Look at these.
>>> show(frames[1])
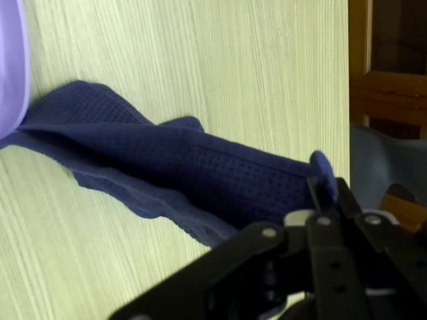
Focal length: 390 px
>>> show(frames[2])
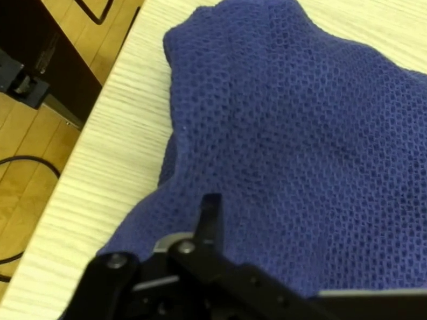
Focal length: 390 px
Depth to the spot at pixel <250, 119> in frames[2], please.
0.194 m
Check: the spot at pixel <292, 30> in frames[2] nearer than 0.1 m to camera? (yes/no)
no
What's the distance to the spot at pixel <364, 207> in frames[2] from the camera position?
0.209 m
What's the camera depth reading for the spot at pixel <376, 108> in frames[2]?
0.211 m
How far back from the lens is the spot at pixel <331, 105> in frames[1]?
0.622 m
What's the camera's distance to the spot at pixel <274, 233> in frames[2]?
0.200 m
